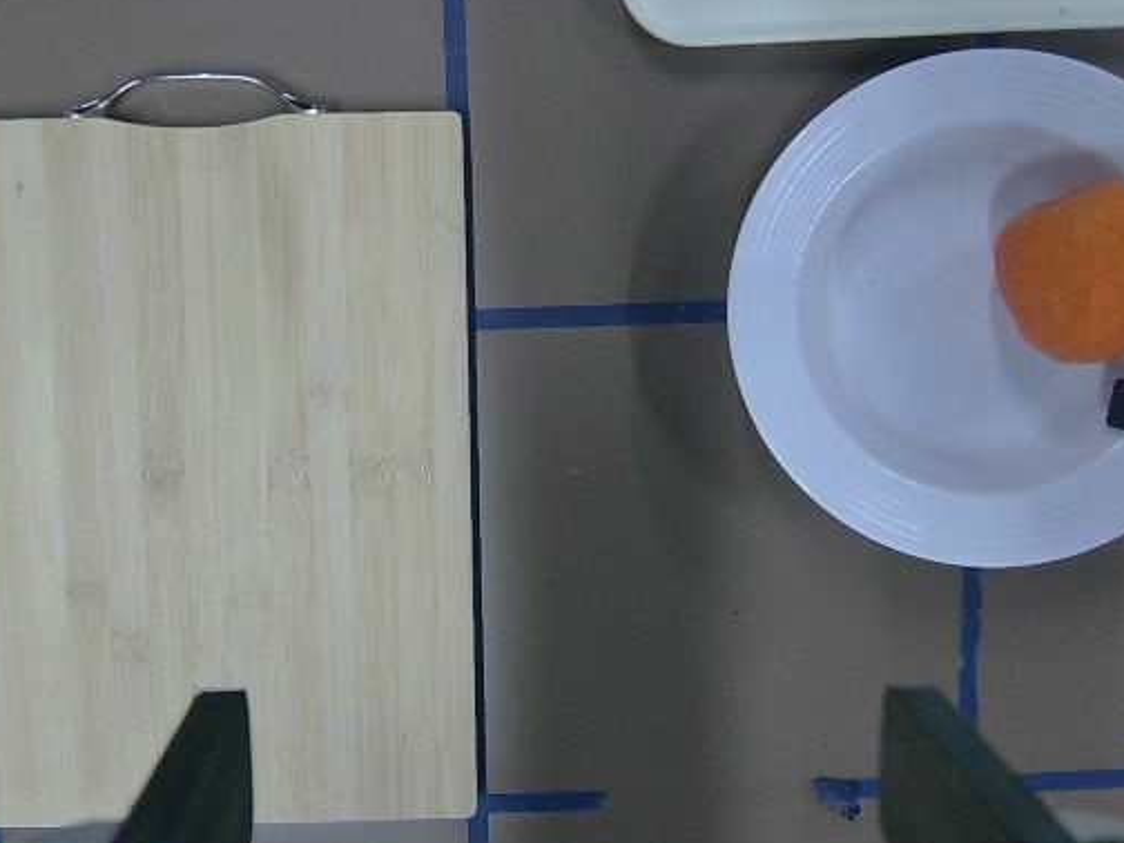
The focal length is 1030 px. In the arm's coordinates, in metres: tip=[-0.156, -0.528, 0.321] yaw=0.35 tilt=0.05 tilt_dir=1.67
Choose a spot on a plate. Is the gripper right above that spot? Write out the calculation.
Plate: pixel (899, 395)
Where the gripper would land: (500, 422)
Offset right in the image ≈ 0.183 m
Offset up in the image ≈ 0.011 m
Image right, in the arm's axes = (cos(yaw), sin(yaw)) = (cos(0.35), sin(0.35)) = (0.939, 0.343)
Image up, in the arm's axes = (-sin(yaw), cos(yaw)) = (-0.343, 0.939)
Move = offset right * image right + offset up * image up = 0.183 * (0.939, 0.343) + 0.011 * (-0.343, 0.939) = (0.168, 0.073) m
New position = tip + move = (-0.156, -0.528) + (0.168, 0.073) = (0.012, -0.455) m
Distance to move = sqrt(0.168^2 + 0.073^2) = 0.183 m
Lined up (within 0.02 m)? 0.183 >= 0.02, so no
